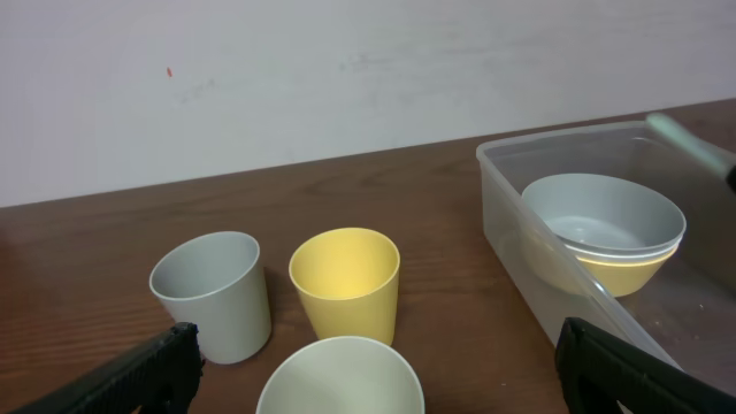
### Distance between end-effector fingertips and the yellow cup at 343,266 (cm)? Number only.
20.6

### How far does the pale round plastic cup at 225,305 lie from the point of view of this shot (cm)? Number only.
25.3

### Find the left/right offset of the pale round plastic cup at 225,305 relative to the tips of the gripper. [cm] Number only. Use signs: + is left.
+9.8

